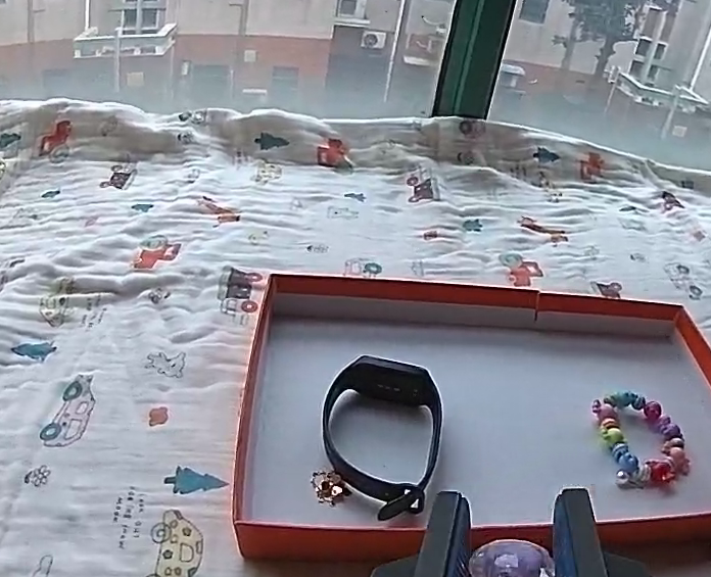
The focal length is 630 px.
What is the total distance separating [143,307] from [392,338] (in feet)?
0.57

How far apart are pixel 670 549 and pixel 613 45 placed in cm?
53.5

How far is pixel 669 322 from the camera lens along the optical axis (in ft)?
1.40

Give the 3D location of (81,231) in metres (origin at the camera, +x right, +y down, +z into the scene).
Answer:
(-0.228, -0.049, 0.480)

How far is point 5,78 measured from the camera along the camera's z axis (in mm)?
572

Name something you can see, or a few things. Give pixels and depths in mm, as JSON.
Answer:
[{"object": "small gold-coloured trinket", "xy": [331, 485], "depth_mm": 307}, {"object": "pale purple faceted bead", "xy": [511, 566], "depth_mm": 117}]

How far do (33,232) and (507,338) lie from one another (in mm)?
391

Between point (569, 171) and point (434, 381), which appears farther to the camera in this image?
point (569, 171)

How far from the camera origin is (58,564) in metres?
0.26

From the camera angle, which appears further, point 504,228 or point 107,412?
point 504,228

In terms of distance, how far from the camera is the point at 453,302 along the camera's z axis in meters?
0.42

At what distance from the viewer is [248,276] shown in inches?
17.76

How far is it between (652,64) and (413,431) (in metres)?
0.52

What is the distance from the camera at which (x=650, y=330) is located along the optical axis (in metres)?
0.43

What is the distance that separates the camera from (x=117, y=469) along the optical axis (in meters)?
0.31

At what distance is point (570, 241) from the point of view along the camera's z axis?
0.54 metres

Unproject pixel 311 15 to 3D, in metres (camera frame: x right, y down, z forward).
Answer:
(-0.055, -0.266, 0.580)
